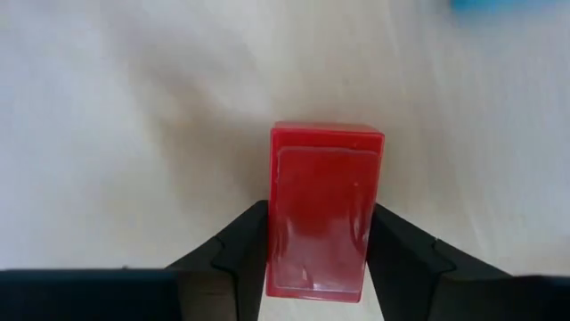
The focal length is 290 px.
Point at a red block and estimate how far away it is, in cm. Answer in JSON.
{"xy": [325, 154], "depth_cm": 9.0}
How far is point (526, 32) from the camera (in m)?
0.096
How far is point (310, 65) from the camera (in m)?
0.101
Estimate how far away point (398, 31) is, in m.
0.097
